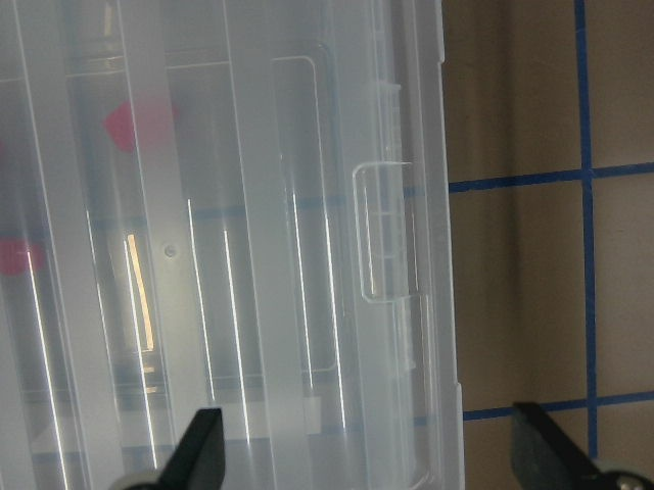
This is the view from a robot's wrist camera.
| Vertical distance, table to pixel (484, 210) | 0 mm. |
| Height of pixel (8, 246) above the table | 105 mm. |
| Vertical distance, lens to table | 467 mm. |
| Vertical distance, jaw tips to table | 317 mm. |
